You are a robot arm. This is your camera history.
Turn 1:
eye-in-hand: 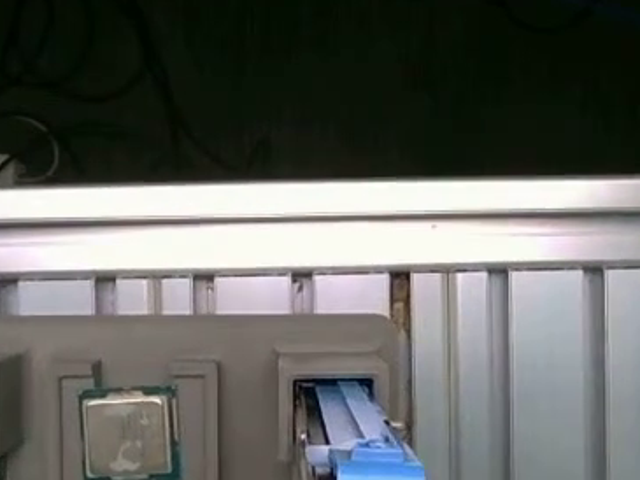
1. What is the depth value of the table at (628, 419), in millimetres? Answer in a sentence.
The table at (628, 419) sits about 284 mm away.
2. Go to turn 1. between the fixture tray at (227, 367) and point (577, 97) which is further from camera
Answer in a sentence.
Point (577, 97) sits farther back.
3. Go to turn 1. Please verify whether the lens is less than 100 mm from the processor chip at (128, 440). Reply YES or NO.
NO.
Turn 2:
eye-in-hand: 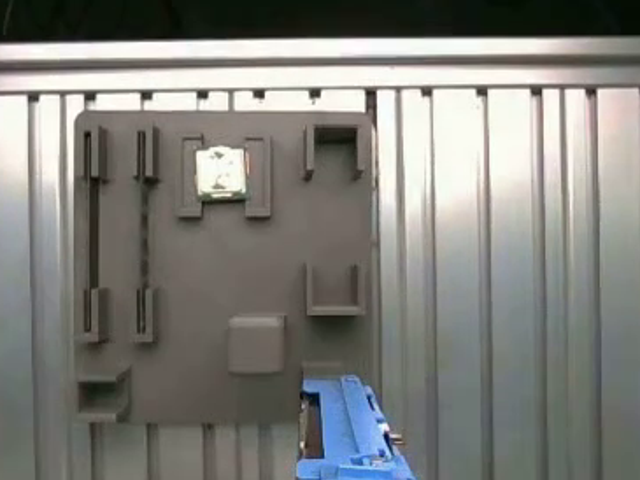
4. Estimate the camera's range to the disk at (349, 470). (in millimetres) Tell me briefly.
About 136 mm from the camera.
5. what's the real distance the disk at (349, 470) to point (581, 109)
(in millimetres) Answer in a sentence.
I get 436 mm.
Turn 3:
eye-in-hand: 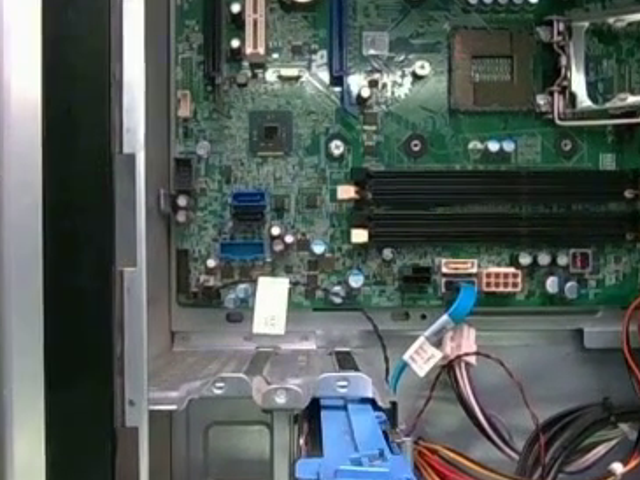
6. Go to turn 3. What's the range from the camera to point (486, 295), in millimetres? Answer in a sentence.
I'd estimate 342 mm.
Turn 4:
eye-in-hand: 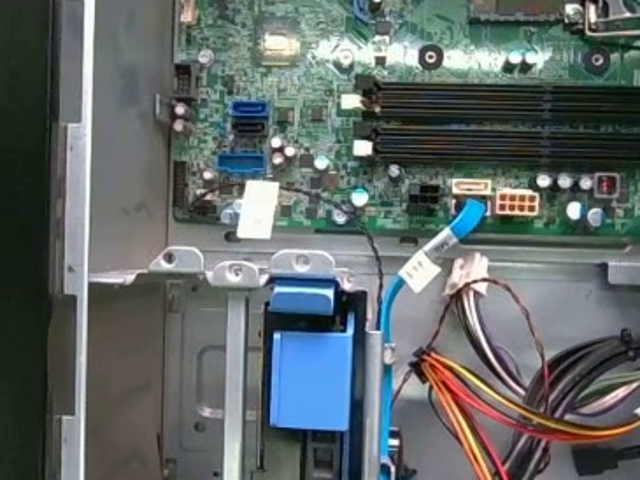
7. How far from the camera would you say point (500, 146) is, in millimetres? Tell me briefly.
Roughly 317 mm from the viewpoint.
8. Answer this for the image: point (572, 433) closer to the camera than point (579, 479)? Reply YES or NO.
YES.
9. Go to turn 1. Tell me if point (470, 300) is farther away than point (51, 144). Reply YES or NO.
NO.
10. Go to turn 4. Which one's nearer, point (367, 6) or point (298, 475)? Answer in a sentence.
That would be point (298, 475).
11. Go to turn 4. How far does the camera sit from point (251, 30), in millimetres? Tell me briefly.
331 mm from the camera.
